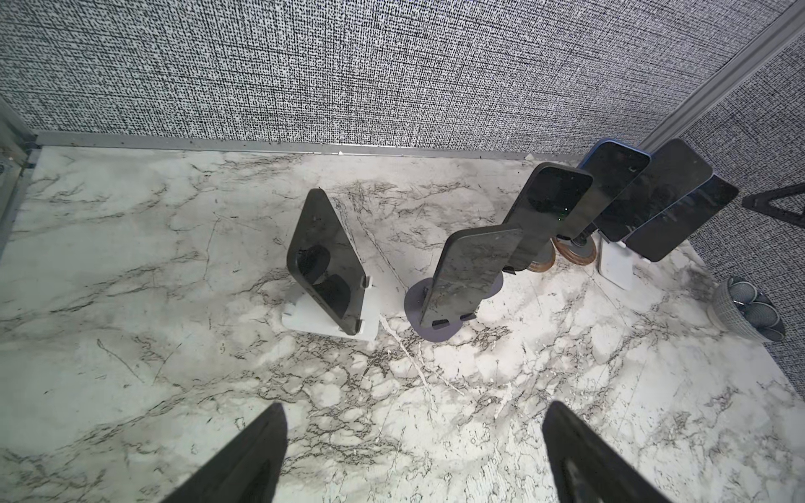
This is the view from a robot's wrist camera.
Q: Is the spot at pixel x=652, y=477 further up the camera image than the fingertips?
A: no
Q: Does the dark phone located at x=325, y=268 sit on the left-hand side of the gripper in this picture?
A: yes
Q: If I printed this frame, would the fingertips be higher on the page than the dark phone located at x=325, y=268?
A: no
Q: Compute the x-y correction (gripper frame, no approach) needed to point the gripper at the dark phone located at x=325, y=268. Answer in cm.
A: 7.0 to the left, 2.3 down
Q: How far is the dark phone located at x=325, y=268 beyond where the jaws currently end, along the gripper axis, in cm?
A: 14.3
